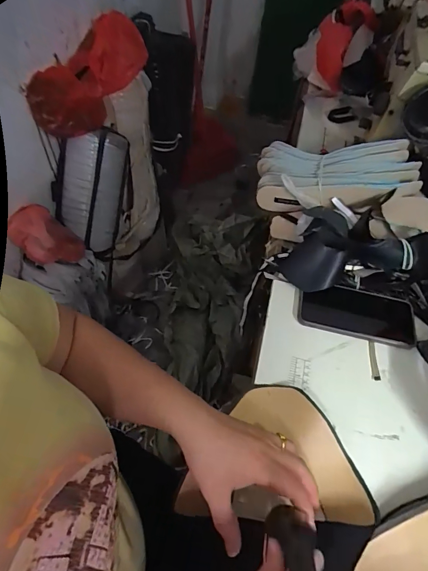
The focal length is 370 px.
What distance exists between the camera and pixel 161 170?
145.0 cm

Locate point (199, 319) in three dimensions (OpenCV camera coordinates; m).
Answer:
(-0.048, 0.113, 1.236)

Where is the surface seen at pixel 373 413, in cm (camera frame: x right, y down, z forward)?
(18.7, 14.9, 42.8)

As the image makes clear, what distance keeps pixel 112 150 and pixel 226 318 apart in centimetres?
61.8

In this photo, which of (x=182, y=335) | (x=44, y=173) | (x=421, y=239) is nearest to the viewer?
(x=421, y=239)

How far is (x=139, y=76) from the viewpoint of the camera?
0.997 meters

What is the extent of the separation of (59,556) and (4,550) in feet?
0.103

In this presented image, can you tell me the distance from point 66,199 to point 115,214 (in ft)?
0.462

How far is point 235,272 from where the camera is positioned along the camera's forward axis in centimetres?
121.2

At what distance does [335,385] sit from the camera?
0.446m

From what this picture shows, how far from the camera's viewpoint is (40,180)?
986 mm

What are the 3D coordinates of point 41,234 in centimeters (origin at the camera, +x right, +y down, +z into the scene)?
(-41.6, -12.5, 89.0)

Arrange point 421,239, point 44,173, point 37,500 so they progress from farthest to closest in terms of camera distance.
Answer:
point 44,173 > point 421,239 > point 37,500

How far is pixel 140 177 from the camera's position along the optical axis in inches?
47.78

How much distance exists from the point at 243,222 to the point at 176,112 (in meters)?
0.567

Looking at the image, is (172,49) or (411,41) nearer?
(411,41)

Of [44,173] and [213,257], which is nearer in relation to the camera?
[44,173]

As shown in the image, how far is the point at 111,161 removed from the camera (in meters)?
0.965

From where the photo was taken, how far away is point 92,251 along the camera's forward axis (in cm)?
105.0

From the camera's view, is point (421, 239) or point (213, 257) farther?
point (213, 257)

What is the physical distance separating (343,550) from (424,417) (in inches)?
7.34

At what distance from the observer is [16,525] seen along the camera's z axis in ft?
0.672

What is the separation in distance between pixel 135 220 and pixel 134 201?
0.215 ft
